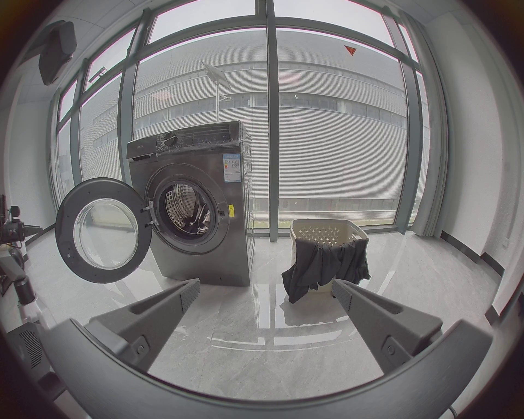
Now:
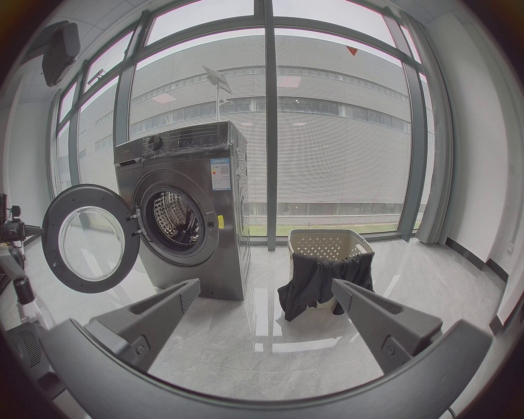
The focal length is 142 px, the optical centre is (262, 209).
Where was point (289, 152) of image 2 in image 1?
[288, 147]
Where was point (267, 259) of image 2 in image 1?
[270, 249]
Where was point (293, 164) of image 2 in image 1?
[292, 159]
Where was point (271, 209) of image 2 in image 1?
[273, 203]
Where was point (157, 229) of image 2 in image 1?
[168, 220]
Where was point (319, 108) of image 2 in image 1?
[319, 106]
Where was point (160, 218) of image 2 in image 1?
[169, 211]
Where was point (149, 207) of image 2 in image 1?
[162, 200]
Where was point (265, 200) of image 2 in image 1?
[266, 196]
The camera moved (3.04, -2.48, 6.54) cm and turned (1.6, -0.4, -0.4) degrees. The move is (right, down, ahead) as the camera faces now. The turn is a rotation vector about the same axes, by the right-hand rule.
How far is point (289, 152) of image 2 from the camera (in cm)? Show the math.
In image 1: (288, 147)
Lens distortion: small
With the camera's turn undone = (288, 147) rotated by (-1.6, 0.4, 0.4) degrees = (289, 152)
Disparity in x = 289 − 289 = 0 px, too small to triangulate
Depth ≈ 104.7 cm
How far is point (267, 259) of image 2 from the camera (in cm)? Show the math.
In image 1: (270, 249)
Lens distortion: small
With the camera's turn undone = (270, 249) rotated by (-1.6, 0.4, 0.4) degrees = (271, 253)
Disparity in y = 253 − 259 = -6 px, too small to triangulate
Depth ≈ 104.6 cm
